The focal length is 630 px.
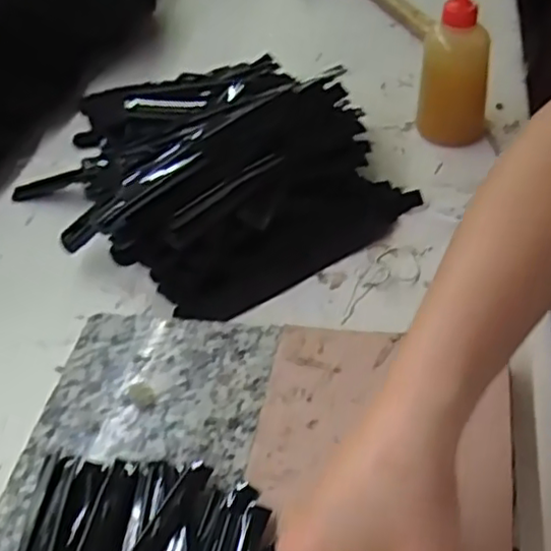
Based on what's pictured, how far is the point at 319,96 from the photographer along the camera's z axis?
1.731ft

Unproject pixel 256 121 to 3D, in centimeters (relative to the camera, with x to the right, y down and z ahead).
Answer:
(-1.1, -11.0, 50.0)

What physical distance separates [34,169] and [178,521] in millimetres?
399

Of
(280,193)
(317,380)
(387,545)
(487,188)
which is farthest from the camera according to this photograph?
(280,193)

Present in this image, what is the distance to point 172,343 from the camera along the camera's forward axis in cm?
42.7

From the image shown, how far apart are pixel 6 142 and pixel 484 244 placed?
498 millimetres

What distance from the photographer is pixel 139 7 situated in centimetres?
73.0

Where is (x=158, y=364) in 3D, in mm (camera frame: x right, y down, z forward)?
(-72, 58, 414)

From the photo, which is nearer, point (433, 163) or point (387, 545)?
point (387, 545)

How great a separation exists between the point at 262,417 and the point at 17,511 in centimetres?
13.8

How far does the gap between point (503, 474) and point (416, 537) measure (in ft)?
0.396

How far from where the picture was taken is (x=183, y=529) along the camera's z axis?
1.039 ft

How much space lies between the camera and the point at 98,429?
15.07 inches

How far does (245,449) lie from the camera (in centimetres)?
36.0

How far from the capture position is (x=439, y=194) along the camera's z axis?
21.78 inches

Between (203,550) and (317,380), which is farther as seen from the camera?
(317,380)

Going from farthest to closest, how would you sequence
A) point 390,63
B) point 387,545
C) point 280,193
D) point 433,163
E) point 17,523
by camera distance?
1. point 390,63
2. point 433,163
3. point 280,193
4. point 17,523
5. point 387,545

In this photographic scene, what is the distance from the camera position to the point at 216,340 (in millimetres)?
423

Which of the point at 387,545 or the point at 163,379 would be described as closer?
the point at 387,545

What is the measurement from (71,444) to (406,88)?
50.5 cm

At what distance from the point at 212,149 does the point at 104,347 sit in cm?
16.0

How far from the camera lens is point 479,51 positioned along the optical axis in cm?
57.9

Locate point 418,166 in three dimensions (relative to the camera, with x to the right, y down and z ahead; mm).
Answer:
(131, -97, 585)
